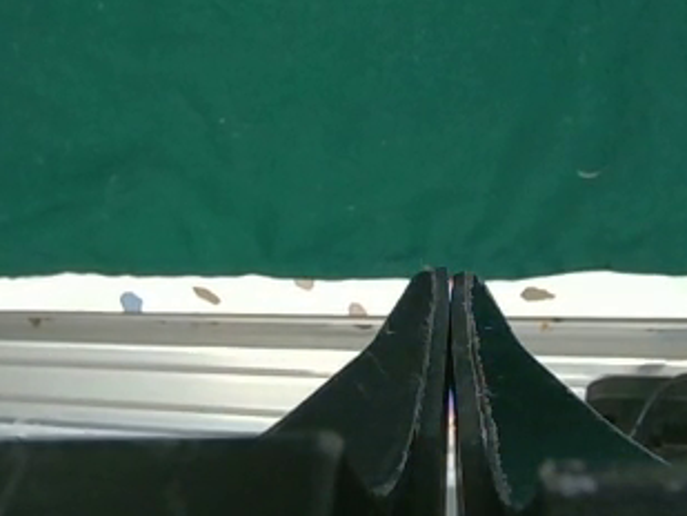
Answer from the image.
> Tell me the distance from the camera to point x=648, y=161. Use cm. Number only.
26.9
> Taking 50 centimeters as the threshold, is point x=347, y=321 beyond it from the camera? Yes or no?
No.
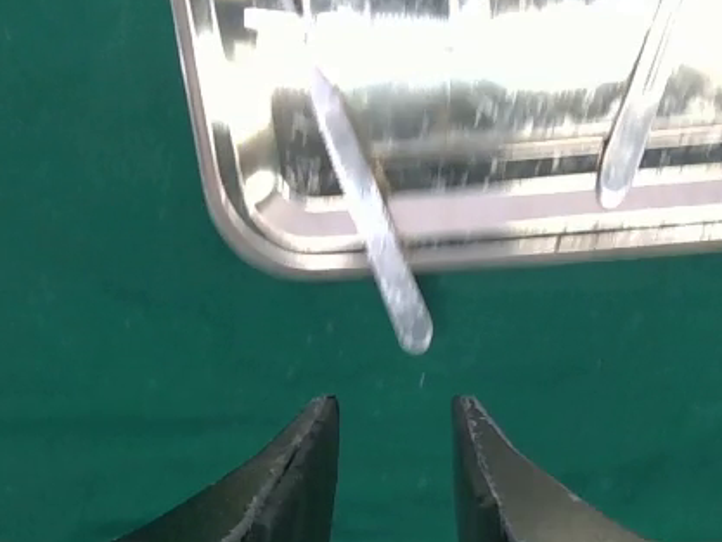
> Tell me the distance from the camera to point x=715, y=120. Use cm. Number only.
21.2
> Taking 10 centimeters as the threshold, is point x=431, y=144 beyond it from the camera? Yes or no?
Yes.
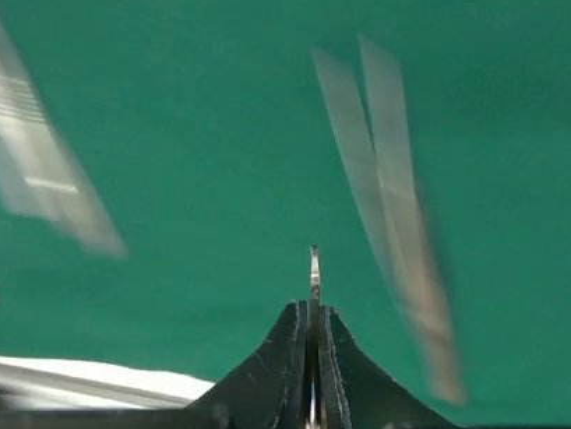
> Tell me the distance from the camera to point x=0, y=187. Use cm. Number only.
29.5
> Taking 10 centimeters as the threshold, is point x=253, y=396 beyond it from the camera? Yes or no?
No.
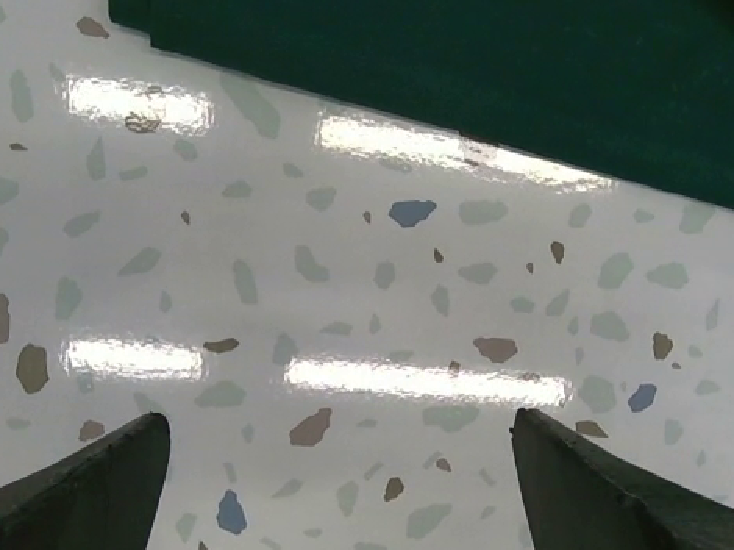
> Tell me the distance from the camera to point x=177, y=128. Use cm. Number only.
23.7
> Taking 60 centimeters as the threshold, is point x=55, y=310 beyond it from the camera? Yes or no?
No.
